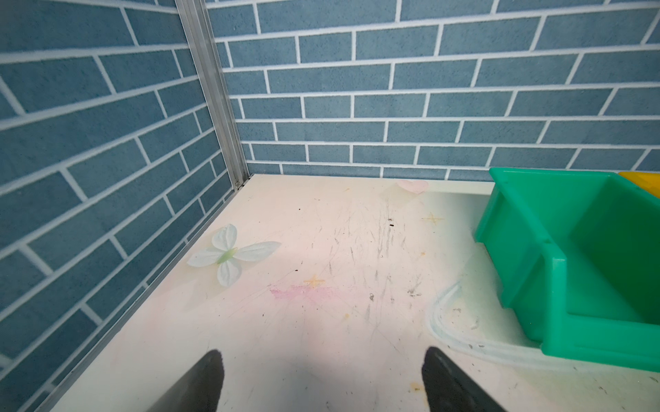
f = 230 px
(1) Poking the blue brick @ 67,80 so it moves away from the image's vertical centre line: left or right side?
Solution: right
(2) Does the right side of the frame lie nearer to the blue brick @ 67,80 than the left side does?
Solution: no
